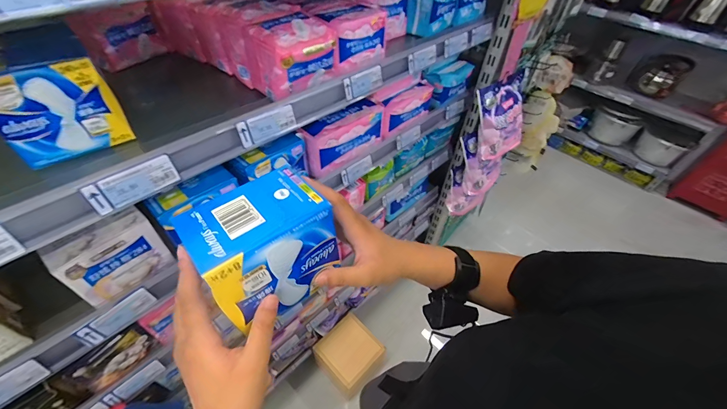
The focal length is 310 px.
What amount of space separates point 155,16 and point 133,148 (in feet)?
1.058

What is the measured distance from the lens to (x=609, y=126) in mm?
2198

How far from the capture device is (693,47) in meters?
1.762

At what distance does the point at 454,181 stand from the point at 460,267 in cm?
84.1

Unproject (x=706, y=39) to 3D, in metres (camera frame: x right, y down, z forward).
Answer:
(1.857, -0.892, 1.689)

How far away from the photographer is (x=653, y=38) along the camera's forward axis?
181.7 cm

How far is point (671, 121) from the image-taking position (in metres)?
1.891

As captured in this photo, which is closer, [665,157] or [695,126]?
[695,126]

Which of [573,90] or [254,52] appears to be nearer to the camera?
[254,52]

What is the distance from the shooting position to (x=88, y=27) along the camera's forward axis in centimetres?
50.4

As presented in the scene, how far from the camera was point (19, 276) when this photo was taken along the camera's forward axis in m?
0.532

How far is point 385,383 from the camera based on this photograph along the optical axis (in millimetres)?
637

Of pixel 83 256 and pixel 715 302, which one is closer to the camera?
pixel 715 302

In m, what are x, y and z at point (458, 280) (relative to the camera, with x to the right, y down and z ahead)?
(0.115, 0.092, 0.375)

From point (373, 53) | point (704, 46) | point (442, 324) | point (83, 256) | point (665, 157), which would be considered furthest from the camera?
point (665, 157)

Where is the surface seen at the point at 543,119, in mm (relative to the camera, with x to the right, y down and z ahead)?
(765, -359, 1322)

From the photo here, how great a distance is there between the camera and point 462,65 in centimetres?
92.8

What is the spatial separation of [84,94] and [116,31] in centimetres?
27.3

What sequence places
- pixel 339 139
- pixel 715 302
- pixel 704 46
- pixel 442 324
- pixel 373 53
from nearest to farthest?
1. pixel 715 302
2. pixel 442 324
3. pixel 373 53
4. pixel 339 139
5. pixel 704 46

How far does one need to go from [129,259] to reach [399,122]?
59.7 centimetres

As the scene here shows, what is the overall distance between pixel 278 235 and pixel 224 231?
0.041m

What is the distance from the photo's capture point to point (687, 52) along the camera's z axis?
5.986ft

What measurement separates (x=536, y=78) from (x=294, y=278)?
4.501 feet
